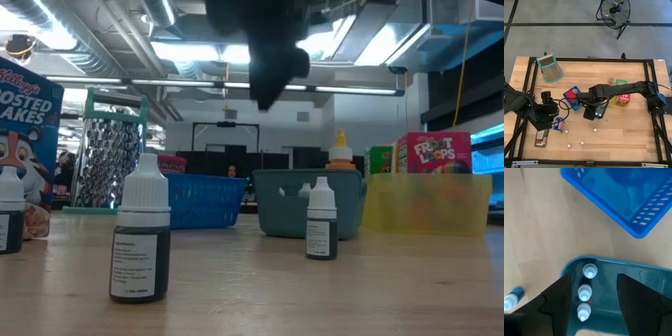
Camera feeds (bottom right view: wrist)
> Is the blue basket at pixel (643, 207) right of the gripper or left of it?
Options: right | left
right
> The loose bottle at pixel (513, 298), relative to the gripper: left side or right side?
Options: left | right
left
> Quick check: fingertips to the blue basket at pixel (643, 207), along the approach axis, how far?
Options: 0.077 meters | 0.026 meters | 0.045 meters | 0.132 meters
0.132 meters
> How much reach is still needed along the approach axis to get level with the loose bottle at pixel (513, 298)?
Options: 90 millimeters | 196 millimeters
90 millimeters
